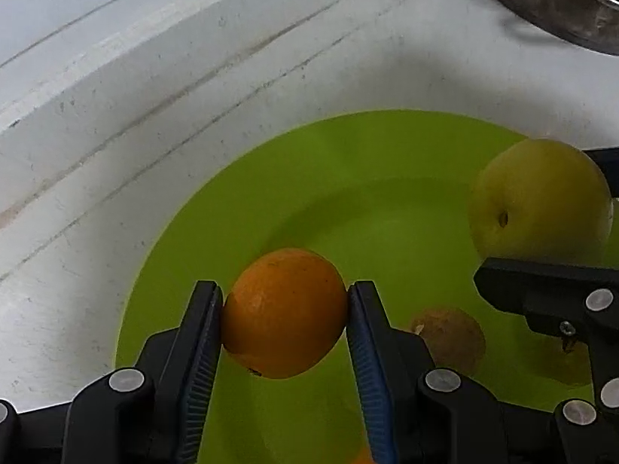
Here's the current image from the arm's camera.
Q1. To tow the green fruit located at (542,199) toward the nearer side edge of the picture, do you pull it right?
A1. Yes

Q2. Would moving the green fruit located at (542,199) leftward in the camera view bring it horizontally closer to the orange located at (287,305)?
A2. Yes

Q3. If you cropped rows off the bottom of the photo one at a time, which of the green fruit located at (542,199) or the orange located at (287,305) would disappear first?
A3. The orange

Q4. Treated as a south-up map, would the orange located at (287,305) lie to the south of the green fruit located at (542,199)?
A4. No

